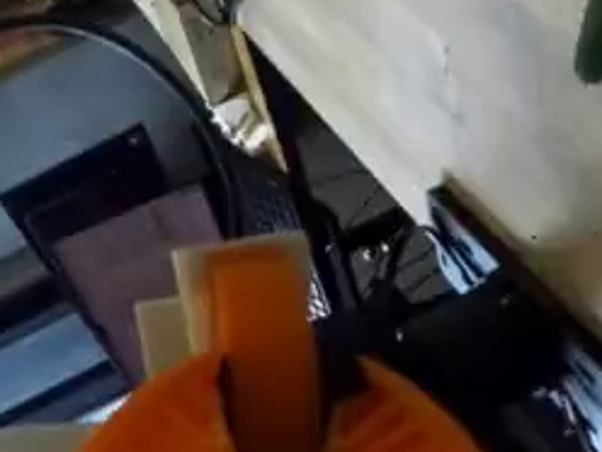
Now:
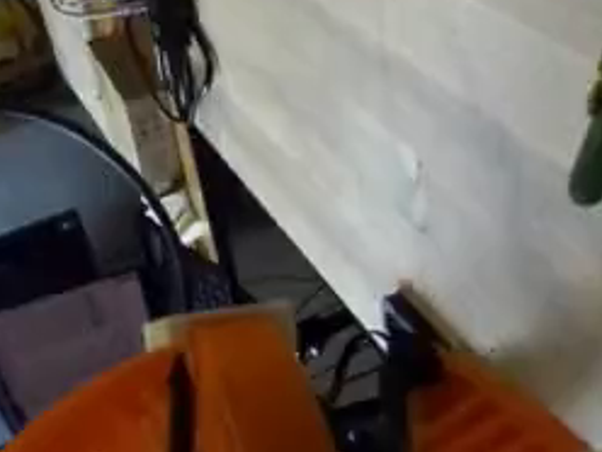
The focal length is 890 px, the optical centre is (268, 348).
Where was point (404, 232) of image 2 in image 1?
[440, 121]
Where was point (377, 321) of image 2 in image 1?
[425, 217]
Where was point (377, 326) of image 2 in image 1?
[426, 222]
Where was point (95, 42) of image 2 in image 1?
out of view
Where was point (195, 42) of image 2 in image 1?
out of view
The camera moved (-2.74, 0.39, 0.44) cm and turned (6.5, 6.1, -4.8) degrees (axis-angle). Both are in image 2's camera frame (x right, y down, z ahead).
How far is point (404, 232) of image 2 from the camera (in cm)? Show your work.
In image 1: (440, 121)
Lens distortion: small
With the camera's turn undone = (440, 121) rotated by (-6.5, -6.1, 4.8) degrees = (354, 239)
Disparity in x = 354 - 404 = -50 px
Pixels from centre = 354 - 268 = 86 px
Depth = (focal length * move right - pixels from centre * move ahead) / disparity = (890 * (-2.74) - 86 * 0.44) / (-50) = (-2438.6 - 37.84) / (-50) = -2476.44 / (-50) = 49.5 cm
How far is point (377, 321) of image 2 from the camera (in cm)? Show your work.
In image 1: (425, 217)
Lens distortion: small
With the camera's turn undone = (425, 217) rotated by (-6.5, -6.1, 4.8) degrees = (334, 329)
Disparity in x = 334 - 377 = -43 px
Pixels from centre = 334 - 268 = 66 px
Depth = (focal length * move right - pixels from centre * move ahead) / disparity = (890 * (-2.74) - 66 * 0.44) / (-43) = (-2438.6 - 29.04) / (-43) = -2467.64 / (-43) = 57.4 cm
